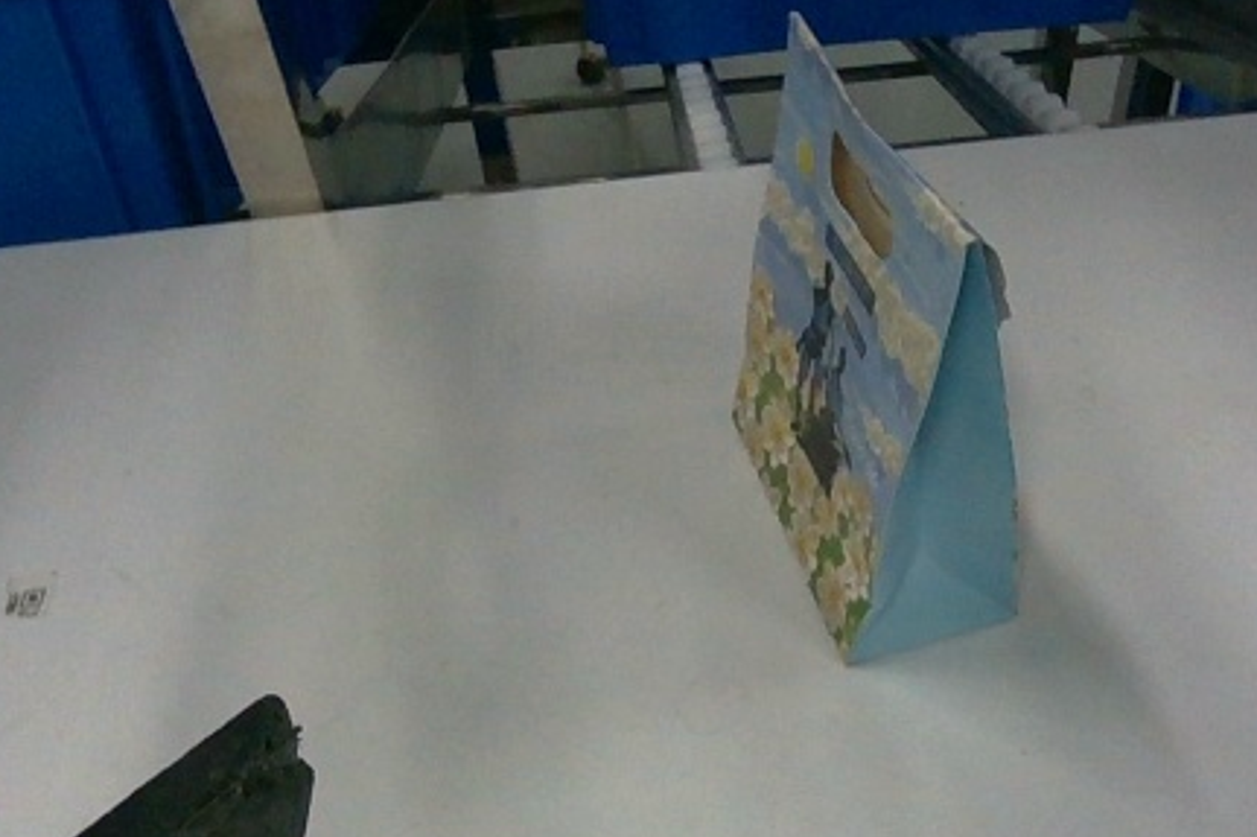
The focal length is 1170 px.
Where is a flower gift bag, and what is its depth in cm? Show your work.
Pixel: (870, 386)
Edge pixels: (856, 112), (886, 650)
Size in the image = √((886 − 856)² + (650 − 112)²) = 539 px
Real size ≈ 15.8 cm
Distance = focal length × real size / size in the image = 1170 × 15.8 / 539 = 34.3 cm
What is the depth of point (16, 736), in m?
0.37
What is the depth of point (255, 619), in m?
0.40
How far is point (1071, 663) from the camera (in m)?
0.35
